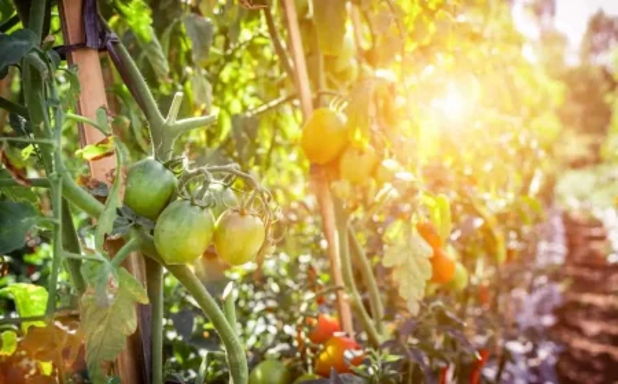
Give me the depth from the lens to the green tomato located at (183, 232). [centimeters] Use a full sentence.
The green tomato located at (183, 232) sits 94.3 centimeters from the camera.
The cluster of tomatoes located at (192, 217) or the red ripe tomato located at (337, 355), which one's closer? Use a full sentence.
Comparing the red ripe tomato located at (337, 355) and the cluster of tomatoes located at (192, 217), the smaller distance from the camera belongs to the cluster of tomatoes.
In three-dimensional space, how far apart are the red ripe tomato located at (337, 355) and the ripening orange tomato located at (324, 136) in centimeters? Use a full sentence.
The straight-line distance between the red ripe tomato located at (337, 355) and the ripening orange tomato located at (324, 136) is 28.0 centimeters.
